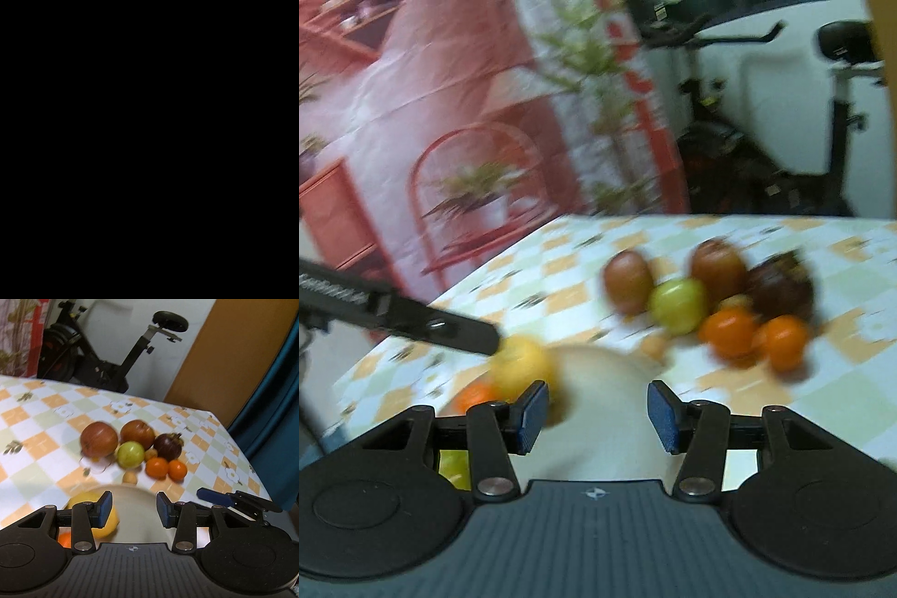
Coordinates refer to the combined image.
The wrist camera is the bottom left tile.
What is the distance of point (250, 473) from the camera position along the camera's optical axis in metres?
0.485

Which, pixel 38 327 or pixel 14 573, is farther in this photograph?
pixel 38 327

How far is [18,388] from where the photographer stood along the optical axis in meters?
0.332

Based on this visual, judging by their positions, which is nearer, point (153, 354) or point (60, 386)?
point (60, 386)

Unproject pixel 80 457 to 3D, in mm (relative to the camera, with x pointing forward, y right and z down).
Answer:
(278, -117, 15)

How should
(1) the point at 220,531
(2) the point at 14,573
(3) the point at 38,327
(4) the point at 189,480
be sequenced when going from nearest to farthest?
(2) the point at 14,573, (1) the point at 220,531, (4) the point at 189,480, (3) the point at 38,327

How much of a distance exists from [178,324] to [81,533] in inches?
36.46

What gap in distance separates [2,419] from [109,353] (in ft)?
3.701

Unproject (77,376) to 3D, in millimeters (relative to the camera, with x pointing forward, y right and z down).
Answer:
(1047, -488, -502)

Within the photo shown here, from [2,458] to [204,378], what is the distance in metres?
0.682

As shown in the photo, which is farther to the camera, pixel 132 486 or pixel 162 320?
pixel 162 320

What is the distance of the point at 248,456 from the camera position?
649mm

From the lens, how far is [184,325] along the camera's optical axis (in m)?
0.691

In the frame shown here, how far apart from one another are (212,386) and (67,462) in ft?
1.972

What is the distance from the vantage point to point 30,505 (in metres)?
0.185

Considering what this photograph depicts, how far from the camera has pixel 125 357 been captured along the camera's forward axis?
3.812ft

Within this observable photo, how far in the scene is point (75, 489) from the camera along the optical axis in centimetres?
23.4

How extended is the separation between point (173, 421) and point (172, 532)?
1.083 feet

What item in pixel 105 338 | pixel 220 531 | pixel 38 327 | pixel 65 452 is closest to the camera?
pixel 220 531

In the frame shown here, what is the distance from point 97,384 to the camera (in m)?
1.039

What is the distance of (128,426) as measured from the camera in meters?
0.315

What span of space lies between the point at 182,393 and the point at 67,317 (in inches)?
34.83

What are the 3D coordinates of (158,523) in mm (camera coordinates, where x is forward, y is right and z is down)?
(243, 15, 112)
